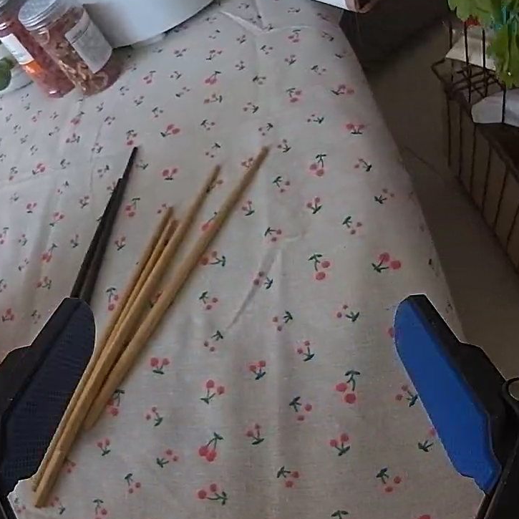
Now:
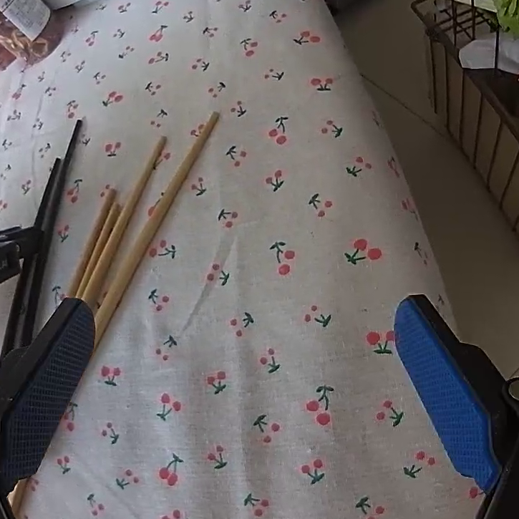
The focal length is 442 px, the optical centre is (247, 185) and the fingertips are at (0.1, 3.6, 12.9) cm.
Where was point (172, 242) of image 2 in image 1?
[222, 253]
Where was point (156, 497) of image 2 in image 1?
[194, 473]
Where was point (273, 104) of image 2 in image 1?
[313, 143]
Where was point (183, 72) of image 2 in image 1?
[235, 113]
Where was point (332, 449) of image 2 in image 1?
[357, 425]
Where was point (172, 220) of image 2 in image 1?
[223, 235]
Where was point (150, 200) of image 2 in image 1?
[204, 218]
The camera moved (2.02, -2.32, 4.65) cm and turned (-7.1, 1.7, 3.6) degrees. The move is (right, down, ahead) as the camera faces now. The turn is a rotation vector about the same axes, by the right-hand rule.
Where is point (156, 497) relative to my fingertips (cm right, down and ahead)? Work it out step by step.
Same point in image 1: (194, 473)
Lens distortion: too large to triangulate
Depth: about 18.3 cm
Right of the camera: about -4.7 cm
Down from the camera: about 16.1 cm
Offset = (right, down, depth) - fingertips = (-4.7, 16.1, 18.3) - (0.1, 3.6, 12.9) = (-4.8, 12.5, 5.4) cm
Between the fingers? no
